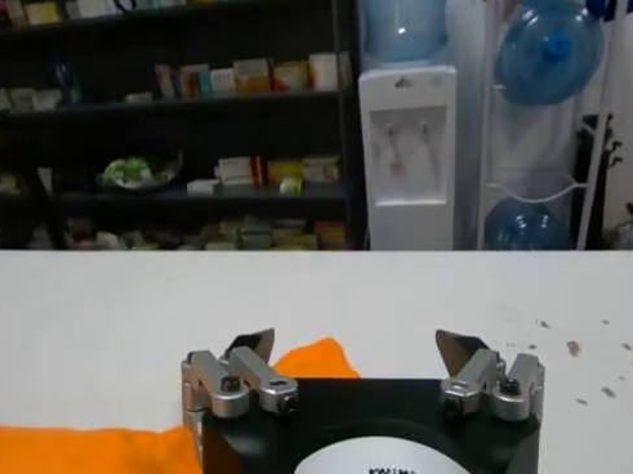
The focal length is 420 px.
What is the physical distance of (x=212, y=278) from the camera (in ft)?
1.546

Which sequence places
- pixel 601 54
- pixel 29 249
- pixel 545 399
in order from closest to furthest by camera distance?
pixel 545 399 → pixel 601 54 → pixel 29 249

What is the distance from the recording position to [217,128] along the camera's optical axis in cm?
188.2

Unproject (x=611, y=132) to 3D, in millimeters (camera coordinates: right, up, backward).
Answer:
(1053, 375, -1448)

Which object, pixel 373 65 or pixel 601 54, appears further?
pixel 373 65

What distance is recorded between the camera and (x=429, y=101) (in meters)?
1.274

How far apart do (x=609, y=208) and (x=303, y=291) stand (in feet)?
5.584

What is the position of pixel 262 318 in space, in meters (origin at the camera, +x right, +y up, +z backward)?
(-0.050, -0.076, -0.392)

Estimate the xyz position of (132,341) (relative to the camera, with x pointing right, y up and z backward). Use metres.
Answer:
(-0.166, -0.095, -0.386)

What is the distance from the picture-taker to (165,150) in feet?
6.552

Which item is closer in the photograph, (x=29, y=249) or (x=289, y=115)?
(x=289, y=115)

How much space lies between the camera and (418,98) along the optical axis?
4.189ft

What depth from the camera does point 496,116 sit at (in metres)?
1.589

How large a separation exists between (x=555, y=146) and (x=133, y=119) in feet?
5.930

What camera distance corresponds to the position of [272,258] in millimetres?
497

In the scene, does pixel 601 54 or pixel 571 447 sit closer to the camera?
pixel 571 447

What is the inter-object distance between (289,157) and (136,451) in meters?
1.657

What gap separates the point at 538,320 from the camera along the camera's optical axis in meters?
0.340

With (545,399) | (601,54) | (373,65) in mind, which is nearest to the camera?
(545,399)

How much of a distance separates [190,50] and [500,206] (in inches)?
55.58

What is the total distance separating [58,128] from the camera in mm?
2079

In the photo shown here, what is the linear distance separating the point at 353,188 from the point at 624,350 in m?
1.375

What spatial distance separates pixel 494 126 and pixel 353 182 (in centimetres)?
58.6
